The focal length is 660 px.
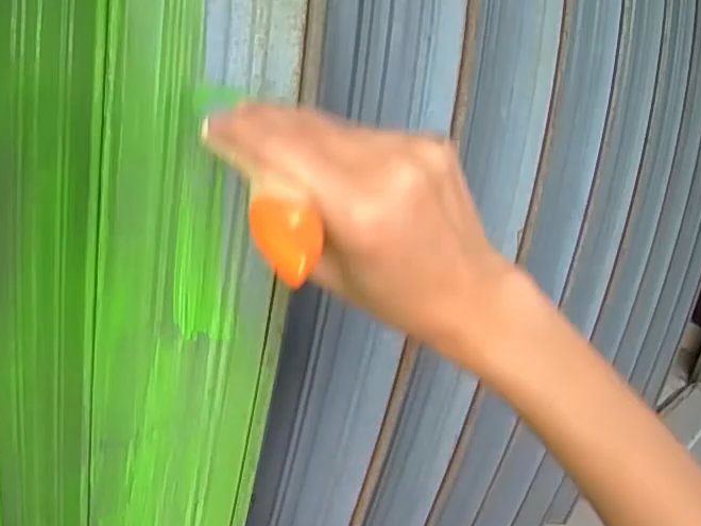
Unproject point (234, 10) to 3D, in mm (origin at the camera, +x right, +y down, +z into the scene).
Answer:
(-51, -136, 331)

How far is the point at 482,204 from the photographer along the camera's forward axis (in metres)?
0.595

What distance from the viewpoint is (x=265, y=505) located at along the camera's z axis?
0.556 m

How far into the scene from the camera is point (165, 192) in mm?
351

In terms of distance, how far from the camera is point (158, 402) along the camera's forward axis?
38.9cm

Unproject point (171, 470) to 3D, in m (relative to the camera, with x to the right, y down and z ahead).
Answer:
(-0.117, 0.137, 0.406)

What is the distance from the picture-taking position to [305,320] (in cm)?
50.7

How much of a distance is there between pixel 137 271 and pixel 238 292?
2.38 inches

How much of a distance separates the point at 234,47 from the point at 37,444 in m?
0.243

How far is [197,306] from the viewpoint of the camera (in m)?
0.376

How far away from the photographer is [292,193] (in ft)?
0.733

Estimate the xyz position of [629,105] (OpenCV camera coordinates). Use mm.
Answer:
(380, -220, 797)

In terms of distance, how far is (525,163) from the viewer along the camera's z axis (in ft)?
1.932

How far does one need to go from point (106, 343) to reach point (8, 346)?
0.095 m

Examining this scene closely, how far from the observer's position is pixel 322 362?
1.698 ft
